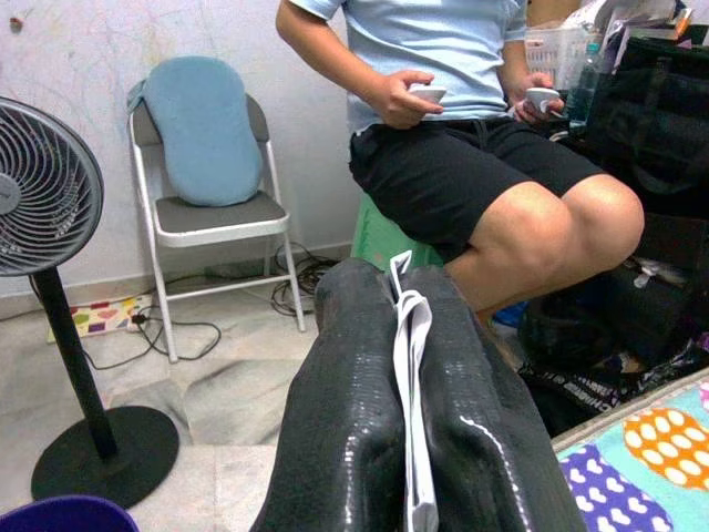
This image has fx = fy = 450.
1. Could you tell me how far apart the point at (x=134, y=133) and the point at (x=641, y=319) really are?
139.5cm
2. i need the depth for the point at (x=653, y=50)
96.3cm
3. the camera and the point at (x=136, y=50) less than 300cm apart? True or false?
True
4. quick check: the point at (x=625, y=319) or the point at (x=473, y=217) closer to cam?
The point at (x=473, y=217)
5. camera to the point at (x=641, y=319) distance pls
103.7cm
